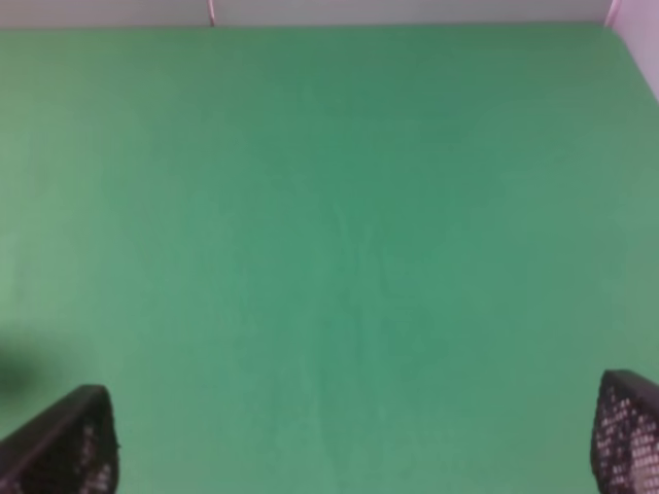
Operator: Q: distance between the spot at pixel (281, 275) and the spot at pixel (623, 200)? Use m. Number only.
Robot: 0.28
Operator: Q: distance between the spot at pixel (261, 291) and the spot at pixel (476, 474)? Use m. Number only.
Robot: 0.18
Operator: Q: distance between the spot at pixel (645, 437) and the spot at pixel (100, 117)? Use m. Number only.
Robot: 0.55
